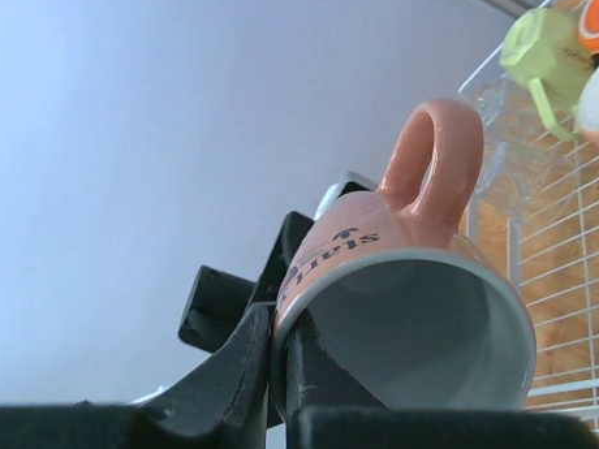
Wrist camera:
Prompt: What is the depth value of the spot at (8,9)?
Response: about 72.2 centimeters

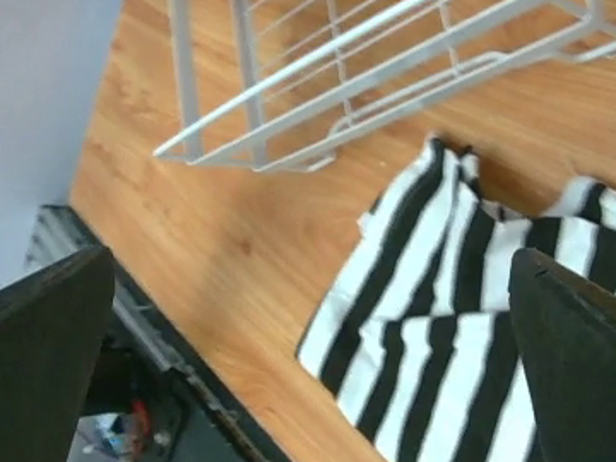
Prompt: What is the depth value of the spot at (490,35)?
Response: about 40.2 centimeters

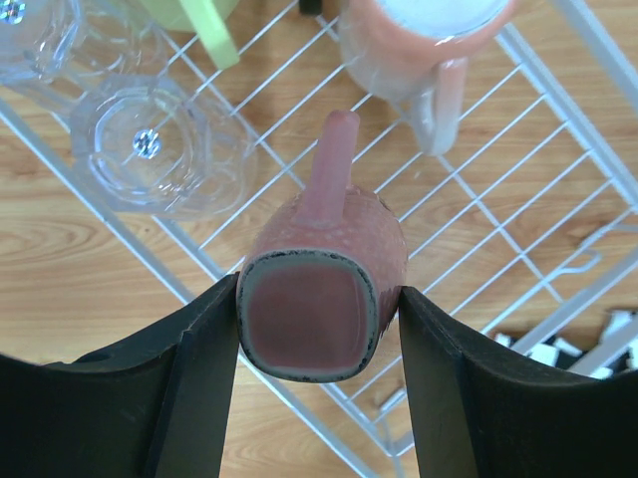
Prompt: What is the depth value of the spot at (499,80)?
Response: about 31.0 centimeters

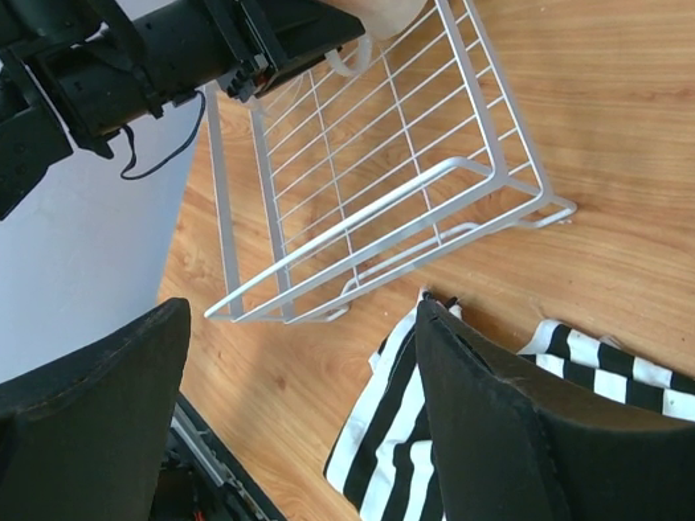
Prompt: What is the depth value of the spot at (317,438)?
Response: about 50.1 centimeters

